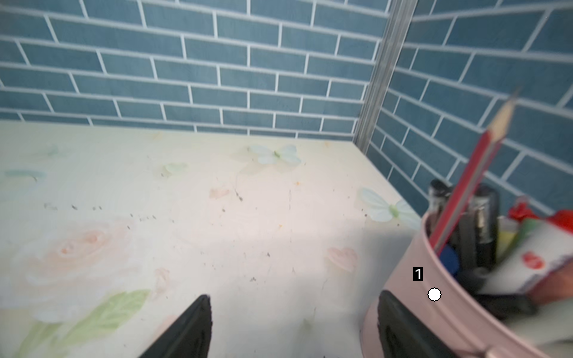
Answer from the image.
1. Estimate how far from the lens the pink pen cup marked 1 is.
0.104 m
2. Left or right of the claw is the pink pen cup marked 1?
right
